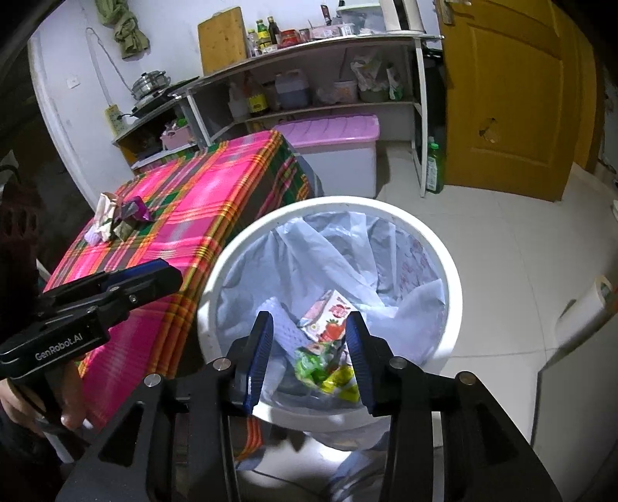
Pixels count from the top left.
What's the camera's distance to the pale plastic bag @ 340,250 (cm)? Say it as you would aloud.
Thirty-one centimetres.
At what distance from the camera does point 389,358 appear (cm)? Say it as you would aloud.
Eight centimetres.
Is point 469,253 located more distant from the camera compared to point 428,379?
Yes.
